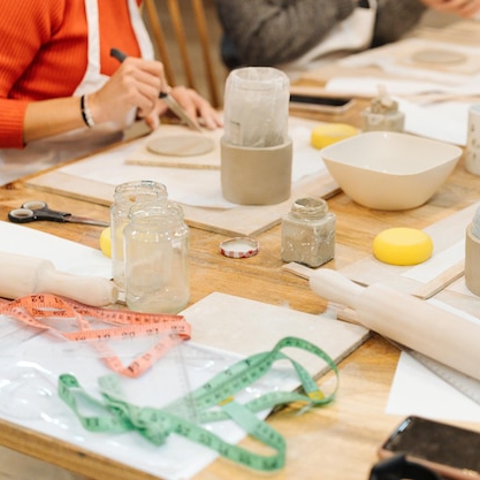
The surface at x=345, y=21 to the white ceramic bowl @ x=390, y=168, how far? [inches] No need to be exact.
Close to 41 inches.
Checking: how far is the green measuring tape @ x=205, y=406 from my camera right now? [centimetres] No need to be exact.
Roughly 153 centimetres from the viewpoint.
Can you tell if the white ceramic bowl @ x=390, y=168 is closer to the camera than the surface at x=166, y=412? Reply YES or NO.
NO
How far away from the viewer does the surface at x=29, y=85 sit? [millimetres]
The depth is 2330 millimetres.
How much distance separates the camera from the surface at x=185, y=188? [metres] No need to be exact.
Estimated at 2.10 metres.
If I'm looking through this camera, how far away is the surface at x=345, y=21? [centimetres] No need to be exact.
Roughly 310 centimetres from the viewpoint.
